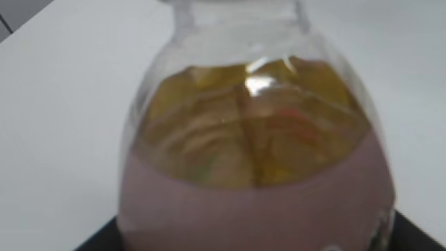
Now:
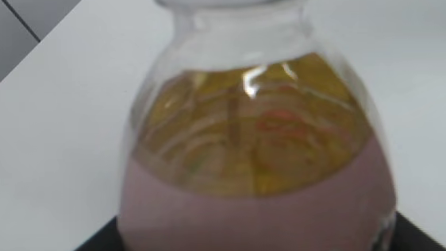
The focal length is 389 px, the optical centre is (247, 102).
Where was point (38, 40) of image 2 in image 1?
[11, 31]
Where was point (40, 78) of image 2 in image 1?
[8, 69]
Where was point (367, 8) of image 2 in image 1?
[339, 23]
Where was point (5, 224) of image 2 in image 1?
out of view
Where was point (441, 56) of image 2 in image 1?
[405, 73]
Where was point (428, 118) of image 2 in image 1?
[388, 130]
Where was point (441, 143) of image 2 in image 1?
[399, 154]
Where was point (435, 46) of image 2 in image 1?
[400, 63]
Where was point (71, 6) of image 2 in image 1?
[49, 1]
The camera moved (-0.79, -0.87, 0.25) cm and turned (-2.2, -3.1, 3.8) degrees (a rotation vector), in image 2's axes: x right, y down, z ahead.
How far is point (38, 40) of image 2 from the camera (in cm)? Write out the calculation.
Match in image 1: (11, 31)
Lens distortion: small
Corrected for the turn = (11, 31) rotated by (2.2, 3.1, -3.8) degrees = (33, 33)
Disparity in y = 33 - 40 = -7 px, too small to triangulate
Depth by eye ~ 52.1 cm
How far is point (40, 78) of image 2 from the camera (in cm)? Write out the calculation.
Match in image 1: (8, 69)
Lens distortion: small
Corrected for the turn = (8, 69) rotated by (2.2, 3.1, -3.8) degrees = (33, 70)
Disparity in y = 70 - 78 = -8 px, too small to triangulate
Depth by eye ~ 42.2 cm
